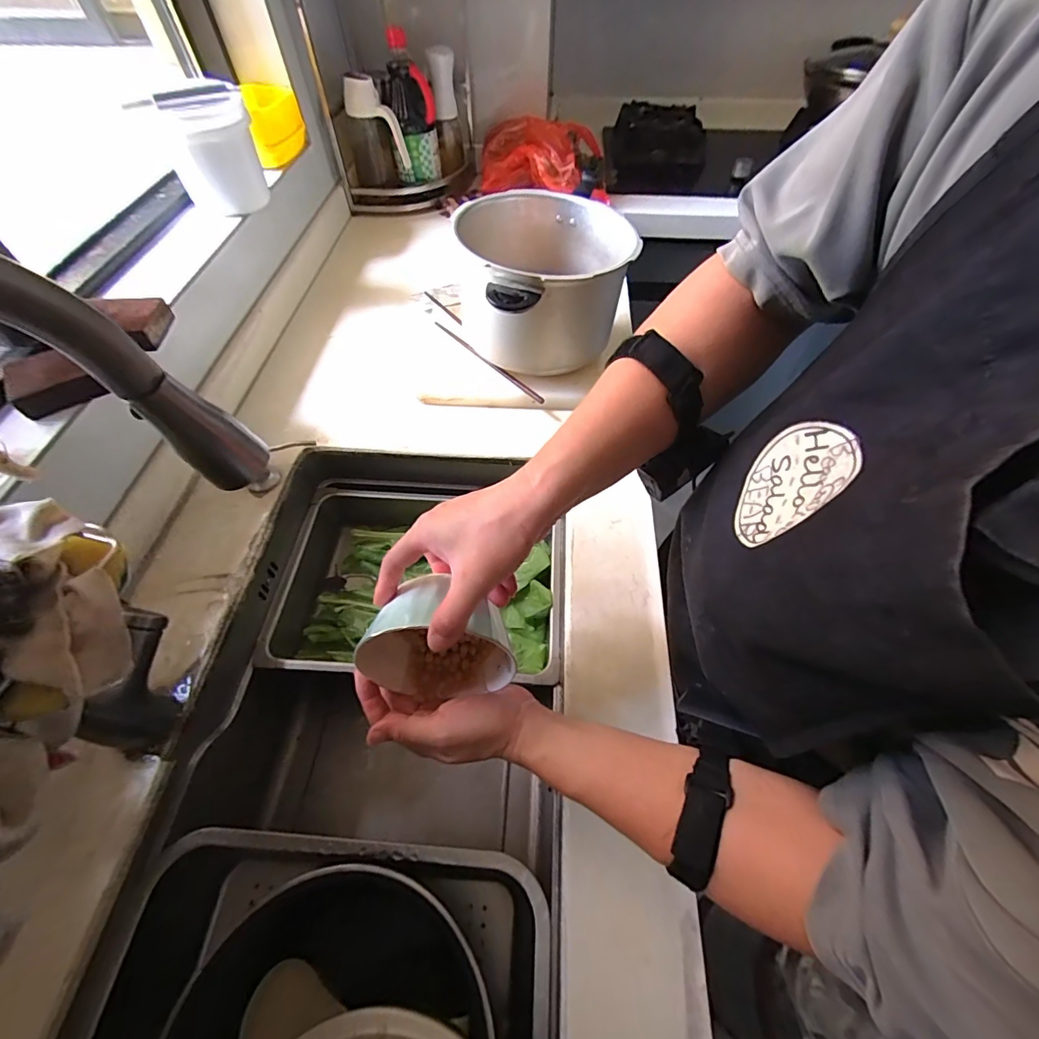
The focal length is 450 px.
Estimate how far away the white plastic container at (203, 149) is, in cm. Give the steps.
Edges: (193, 82), (230, 216)
Actual size ≈ 19.5 cm
Size in the image = √((230 - 193)² + (216 - 82)²) = 139 px
Depth = focal length · actual size / size in the image = 450 · 19.5 / 139 = 63.1 cm
